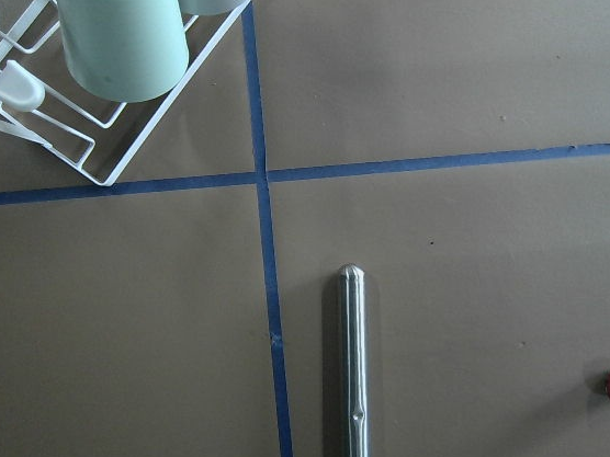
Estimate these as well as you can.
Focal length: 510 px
is point column 550, row 4 nearer to camera compared to point column 76, row 63
(yes/no)
Answer: No
What's the distance between point column 388, row 324 and point column 550, row 4 (millimetres)? Roughly is fine.
Answer: 303 mm
Point column 388, row 324 and point column 32, row 107: which one is nearer to the camera?
Answer: Point column 32, row 107
For this image, determine the depth of point column 87, row 356. In millimetres, please. Roughly is fine.
Answer: 413 mm
